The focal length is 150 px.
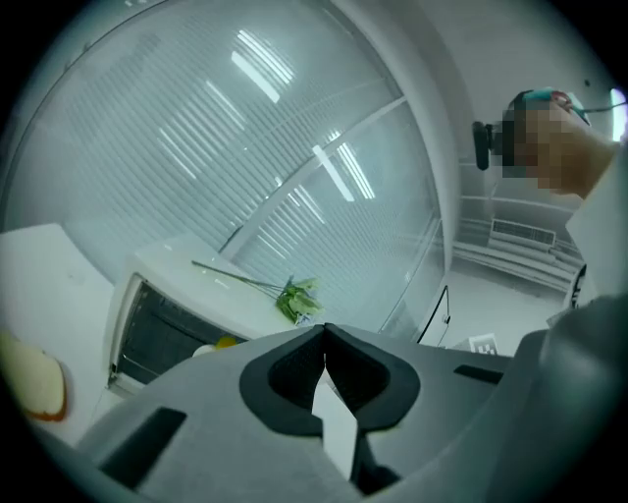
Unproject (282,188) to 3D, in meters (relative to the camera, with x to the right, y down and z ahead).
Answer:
(-0.115, -0.201, 0.444)

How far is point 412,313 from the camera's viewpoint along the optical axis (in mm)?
1298

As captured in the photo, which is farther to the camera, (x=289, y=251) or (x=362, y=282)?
(x=362, y=282)

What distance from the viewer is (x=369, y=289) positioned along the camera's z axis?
2.601ft

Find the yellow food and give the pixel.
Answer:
(223, 343)

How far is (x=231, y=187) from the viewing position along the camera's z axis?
0.368 meters

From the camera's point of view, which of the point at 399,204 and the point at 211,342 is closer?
the point at 211,342

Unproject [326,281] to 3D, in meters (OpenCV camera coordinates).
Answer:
(0.035, 0.129, 0.621)

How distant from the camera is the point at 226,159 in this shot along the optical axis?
0.342 meters

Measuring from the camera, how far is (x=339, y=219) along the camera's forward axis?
1.928 feet

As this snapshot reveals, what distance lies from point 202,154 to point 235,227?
0.764 ft

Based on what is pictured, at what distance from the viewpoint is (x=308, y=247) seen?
21.35 inches

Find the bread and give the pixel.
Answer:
(33, 378)

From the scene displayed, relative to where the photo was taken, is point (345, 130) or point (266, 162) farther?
point (345, 130)

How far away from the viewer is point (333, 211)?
566 millimetres

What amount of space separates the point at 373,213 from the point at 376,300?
0.523 m

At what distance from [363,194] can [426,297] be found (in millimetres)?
1519

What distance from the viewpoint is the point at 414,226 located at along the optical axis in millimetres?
945

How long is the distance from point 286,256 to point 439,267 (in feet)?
6.027
